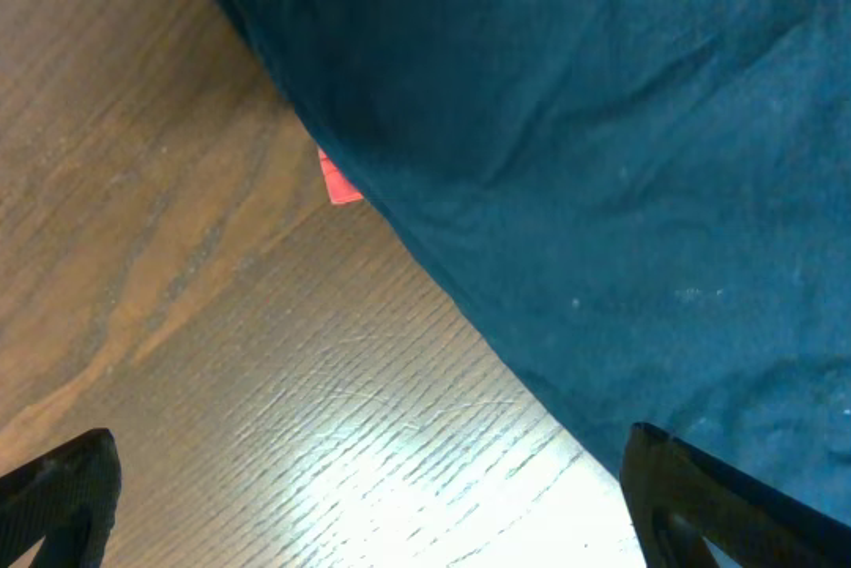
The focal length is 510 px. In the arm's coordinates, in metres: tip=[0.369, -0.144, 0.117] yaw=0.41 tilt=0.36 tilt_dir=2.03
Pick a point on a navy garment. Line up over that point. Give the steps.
Navy garment: at (607, 152)
Going straight down, the gripper lands at: (371, 343)
Gap right in the image ≈ 0.092 m
Gap up in the image ≈ 0.080 m
Image right, in the arm's axes = (cos(yaw), sin(yaw)) = (cos(0.41), sin(0.41)) = (0.917, 0.399)
Image up, in the arm's axes = (-sin(yaw), cos(yaw)) = (-0.399, 0.917)
Move = gap right · image right + gap up · image up = 0.092 · (0.917, 0.399) + 0.080 · (-0.399, 0.917) = (0.052, 0.110) m
New position = tip + move = (0.369, -0.144) + (0.052, 0.110) = (0.421, -0.034) m
Distance to move = √(0.052² + 0.110²) = 0.122 m
Lined up to begin with (within 0.02 m)? 0.122 ≥ 0.02, so no
